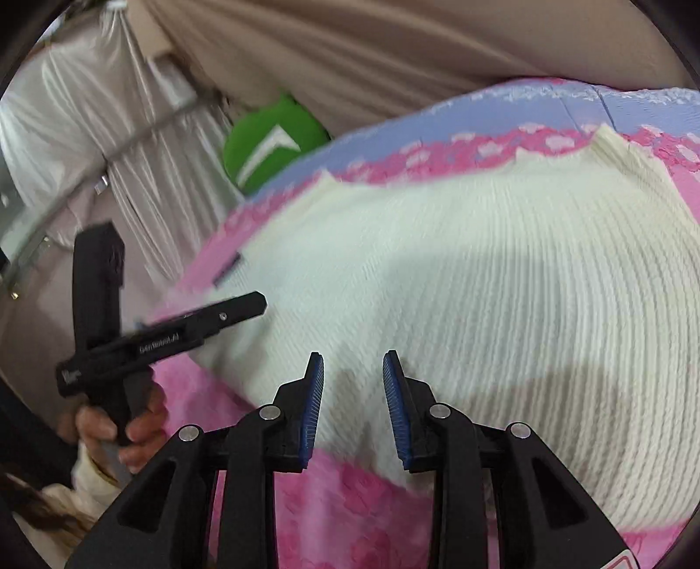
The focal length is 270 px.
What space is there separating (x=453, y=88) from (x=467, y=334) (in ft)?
1.73

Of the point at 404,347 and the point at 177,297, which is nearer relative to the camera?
the point at 404,347

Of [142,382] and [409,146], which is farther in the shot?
[409,146]

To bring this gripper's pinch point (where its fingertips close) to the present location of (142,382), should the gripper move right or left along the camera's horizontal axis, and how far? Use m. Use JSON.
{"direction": "left", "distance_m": 0.126}

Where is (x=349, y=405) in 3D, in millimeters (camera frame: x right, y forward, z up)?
(-1, 133, -58)

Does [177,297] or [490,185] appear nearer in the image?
[490,185]

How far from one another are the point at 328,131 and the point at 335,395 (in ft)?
2.23

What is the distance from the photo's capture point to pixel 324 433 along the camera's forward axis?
0.13m

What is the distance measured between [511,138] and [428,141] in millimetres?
116

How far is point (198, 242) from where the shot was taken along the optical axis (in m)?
0.69

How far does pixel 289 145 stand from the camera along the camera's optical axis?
25.10 inches

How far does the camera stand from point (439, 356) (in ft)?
0.40

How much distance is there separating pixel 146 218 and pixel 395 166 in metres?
0.68

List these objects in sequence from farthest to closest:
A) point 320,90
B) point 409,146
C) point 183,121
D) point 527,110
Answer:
point 183,121 > point 320,90 > point 409,146 > point 527,110

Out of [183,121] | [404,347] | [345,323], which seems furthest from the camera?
[183,121]

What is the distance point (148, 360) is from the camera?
4.93 inches

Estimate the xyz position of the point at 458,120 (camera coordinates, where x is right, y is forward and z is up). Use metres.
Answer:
(0.138, 0.277, 0.225)

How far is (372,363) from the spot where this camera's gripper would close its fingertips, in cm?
1.5

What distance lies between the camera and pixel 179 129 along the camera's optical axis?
1.973ft

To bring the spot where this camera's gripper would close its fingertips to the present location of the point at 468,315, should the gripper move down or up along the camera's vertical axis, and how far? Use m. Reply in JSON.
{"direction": "up", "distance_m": 0.026}

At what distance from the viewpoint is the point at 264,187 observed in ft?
2.17

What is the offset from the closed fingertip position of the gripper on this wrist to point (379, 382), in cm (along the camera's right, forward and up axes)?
(1.3, 0.3, -0.8)

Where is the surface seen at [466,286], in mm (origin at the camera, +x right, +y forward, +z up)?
(62, 137, 4)

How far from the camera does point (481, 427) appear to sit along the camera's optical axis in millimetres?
73

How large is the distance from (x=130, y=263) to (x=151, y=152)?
334mm

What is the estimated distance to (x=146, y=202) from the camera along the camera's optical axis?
1.842ft

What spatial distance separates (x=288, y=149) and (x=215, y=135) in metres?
0.32
